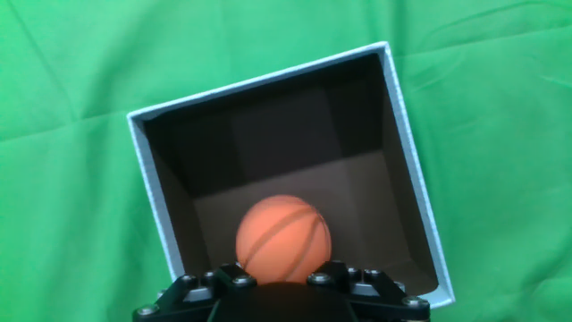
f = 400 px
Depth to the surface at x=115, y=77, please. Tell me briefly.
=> 29.7cm from the camera.
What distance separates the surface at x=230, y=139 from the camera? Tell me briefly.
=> 29.2cm or so.
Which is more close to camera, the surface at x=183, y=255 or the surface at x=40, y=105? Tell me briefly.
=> Pretty sure it's the surface at x=183, y=255.
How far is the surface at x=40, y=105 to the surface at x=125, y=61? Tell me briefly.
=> Straight line: 7.1cm.
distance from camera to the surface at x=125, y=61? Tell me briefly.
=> Its depth is about 29.7cm.
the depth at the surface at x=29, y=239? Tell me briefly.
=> Somewhere near 29.7cm.
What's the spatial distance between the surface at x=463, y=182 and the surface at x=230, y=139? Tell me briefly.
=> Close to 17.2cm.
